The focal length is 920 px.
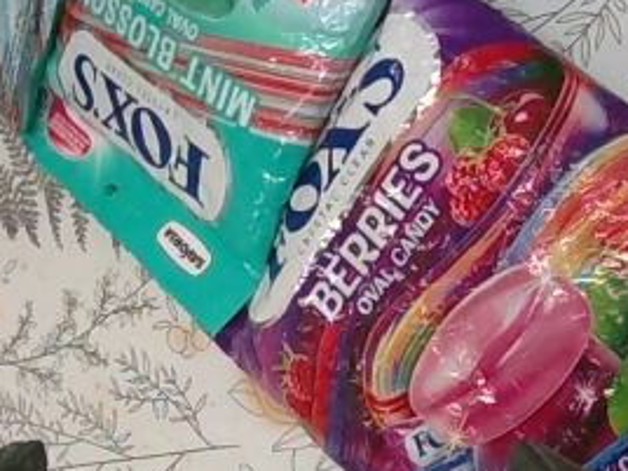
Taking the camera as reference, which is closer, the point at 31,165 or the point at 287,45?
the point at 287,45

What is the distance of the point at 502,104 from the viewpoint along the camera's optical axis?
0.748 ft

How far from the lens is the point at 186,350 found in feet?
1.025

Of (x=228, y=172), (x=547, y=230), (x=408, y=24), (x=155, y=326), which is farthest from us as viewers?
(x=155, y=326)

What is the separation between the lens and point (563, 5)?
249mm

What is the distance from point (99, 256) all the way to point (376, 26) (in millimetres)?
139

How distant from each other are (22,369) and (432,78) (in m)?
0.209

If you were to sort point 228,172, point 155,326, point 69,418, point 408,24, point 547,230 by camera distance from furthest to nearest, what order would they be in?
point 69,418 → point 155,326 → point 228,172 → point 408,24 → point 547,230

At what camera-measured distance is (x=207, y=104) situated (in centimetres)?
27.7

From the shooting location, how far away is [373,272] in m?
0.242

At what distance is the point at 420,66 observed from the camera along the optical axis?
0.789ft

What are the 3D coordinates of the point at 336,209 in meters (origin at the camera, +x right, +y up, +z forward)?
(0.006, 0.006, 0.250)

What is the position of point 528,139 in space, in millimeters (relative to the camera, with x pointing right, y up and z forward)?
(50, 22, 223)

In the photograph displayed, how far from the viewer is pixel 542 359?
0.706 ft

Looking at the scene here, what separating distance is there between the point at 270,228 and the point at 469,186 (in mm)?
68

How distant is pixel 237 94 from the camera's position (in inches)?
10.64

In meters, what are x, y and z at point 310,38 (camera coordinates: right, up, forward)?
(-0.001, 0.053, 0.257)

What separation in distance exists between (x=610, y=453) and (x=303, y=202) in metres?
0.106

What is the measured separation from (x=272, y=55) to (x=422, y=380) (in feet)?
0.327

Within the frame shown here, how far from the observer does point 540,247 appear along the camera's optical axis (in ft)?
0.710

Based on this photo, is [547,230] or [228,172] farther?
[228,172]

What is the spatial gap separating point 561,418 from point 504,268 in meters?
0.038

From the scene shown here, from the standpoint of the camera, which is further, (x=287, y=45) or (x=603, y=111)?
(x=287, y=45)
